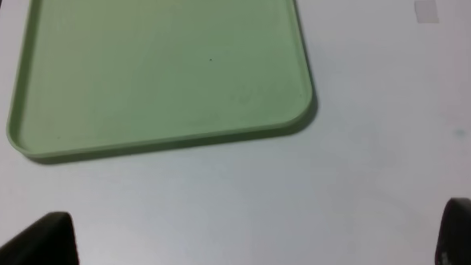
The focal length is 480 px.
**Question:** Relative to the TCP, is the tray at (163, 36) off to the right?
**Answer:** no

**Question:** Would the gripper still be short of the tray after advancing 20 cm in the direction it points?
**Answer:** yes

